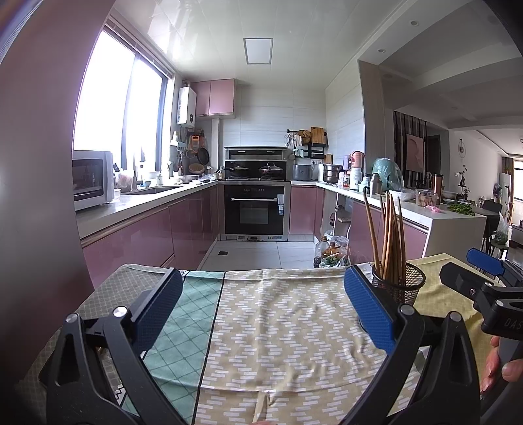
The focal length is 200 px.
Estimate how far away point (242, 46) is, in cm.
160.7
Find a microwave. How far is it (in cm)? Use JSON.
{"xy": [93, 188], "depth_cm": 64.3}
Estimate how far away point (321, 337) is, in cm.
24.2
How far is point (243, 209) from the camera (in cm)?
254.5
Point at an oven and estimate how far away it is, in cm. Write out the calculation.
Position in the image: (257, 208)
Opposite edges: (221, 210), (289, 211)
Span in the image = sqrt((289 - 221)^2 + (211 - 210)^2) = 68 px
Physical span ≈ 86.0 cm
Distance = focal length * physical span / span in the image = 200 * 86.0 / 68 = 252.9 cm
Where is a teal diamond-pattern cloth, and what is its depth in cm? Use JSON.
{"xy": [175, 360], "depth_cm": 18.6}
